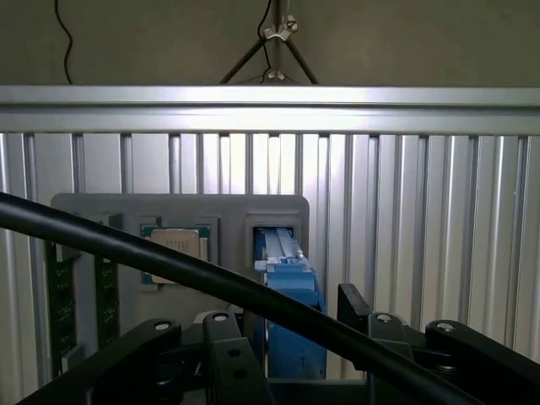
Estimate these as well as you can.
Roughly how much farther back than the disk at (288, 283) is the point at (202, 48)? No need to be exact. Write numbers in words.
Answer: ninety-eight centimetres
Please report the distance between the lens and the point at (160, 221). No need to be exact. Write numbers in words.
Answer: twenty-six centimetres
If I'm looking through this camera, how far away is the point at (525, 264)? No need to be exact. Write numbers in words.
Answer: twenty-seven centimetres
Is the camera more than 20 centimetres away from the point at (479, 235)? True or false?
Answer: true
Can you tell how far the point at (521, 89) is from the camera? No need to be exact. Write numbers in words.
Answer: twenty-six centimetres
